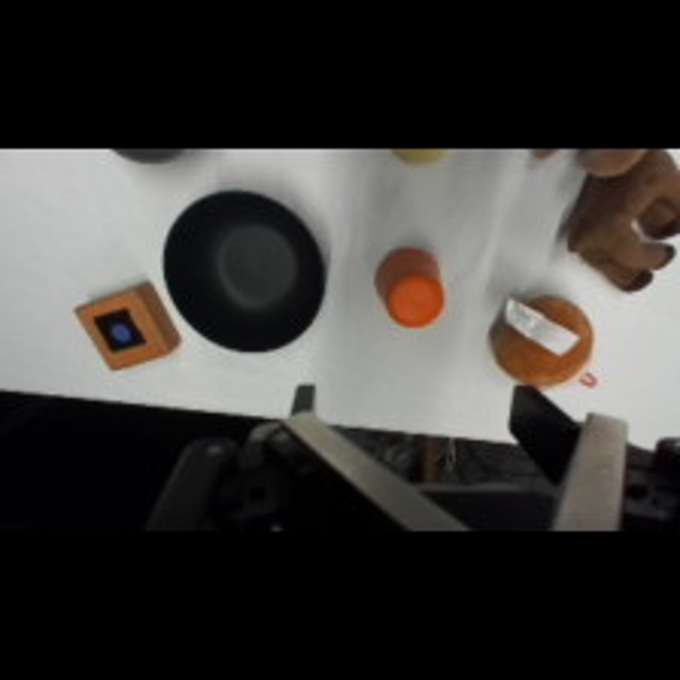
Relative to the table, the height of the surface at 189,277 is 3.4 centimetres.
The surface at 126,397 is 0.0 centimetres above the table.
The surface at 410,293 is 8.3 centimetres above the table.
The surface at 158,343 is 3.4 centimetres above the table.
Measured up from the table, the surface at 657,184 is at 5.7 centimetres.
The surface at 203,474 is 37.5 centimetres above the table.
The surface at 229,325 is 3.2 centimetres above the table.
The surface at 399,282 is 8.1 centimetres above the table.
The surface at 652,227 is 2.5 centimetres above the table.
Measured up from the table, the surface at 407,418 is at 0.0 centimetres.
